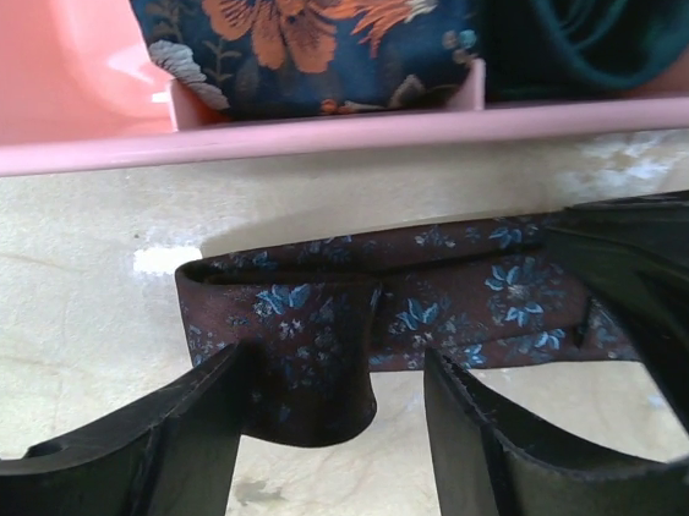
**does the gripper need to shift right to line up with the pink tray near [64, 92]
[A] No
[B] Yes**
A

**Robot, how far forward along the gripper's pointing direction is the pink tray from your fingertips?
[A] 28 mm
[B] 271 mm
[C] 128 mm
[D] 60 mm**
D

